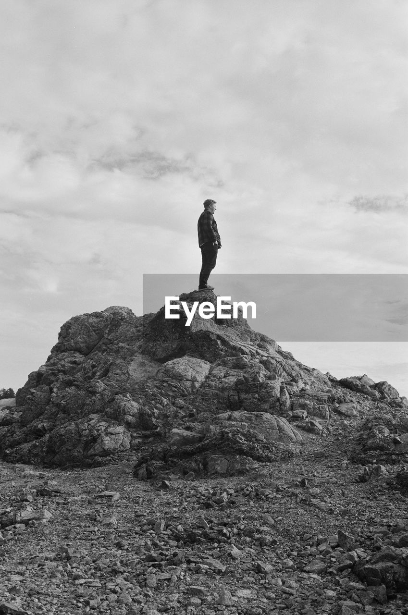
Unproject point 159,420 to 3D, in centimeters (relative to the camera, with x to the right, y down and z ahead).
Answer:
(-160, 404, 1738)

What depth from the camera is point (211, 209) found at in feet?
76.4

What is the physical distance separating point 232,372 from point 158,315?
188 inches

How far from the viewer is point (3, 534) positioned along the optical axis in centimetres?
1024

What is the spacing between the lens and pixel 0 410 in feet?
82.6

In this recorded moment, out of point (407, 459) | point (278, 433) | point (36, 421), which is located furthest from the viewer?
point (36, 421)

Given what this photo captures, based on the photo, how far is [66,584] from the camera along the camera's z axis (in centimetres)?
789

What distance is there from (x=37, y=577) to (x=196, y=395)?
10831 millimetres

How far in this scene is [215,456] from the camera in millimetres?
14117

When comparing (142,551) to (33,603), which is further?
(142,551)

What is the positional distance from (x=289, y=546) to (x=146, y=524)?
304 cm

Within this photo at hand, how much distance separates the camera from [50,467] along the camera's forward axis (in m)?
16.9

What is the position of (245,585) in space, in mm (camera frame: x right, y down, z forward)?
(679, 4515, 7906)

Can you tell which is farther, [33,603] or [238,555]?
[238,555]

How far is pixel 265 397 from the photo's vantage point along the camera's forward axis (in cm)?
1786

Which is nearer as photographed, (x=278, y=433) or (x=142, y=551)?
(x=142, y=551)

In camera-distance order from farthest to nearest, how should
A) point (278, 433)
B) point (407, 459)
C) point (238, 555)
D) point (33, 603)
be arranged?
point (278, 433)
point (407, 459)
point (238, 555)
point (33, 603)

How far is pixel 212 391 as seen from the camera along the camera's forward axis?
61.0ft

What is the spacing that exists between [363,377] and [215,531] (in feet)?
55.9

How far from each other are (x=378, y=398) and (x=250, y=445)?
10.4 m

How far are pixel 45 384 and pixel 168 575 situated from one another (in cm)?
1637

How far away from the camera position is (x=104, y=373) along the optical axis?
21.5 metres

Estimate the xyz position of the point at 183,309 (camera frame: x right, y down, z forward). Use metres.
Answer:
(-0.92, 0.10, 21.72)
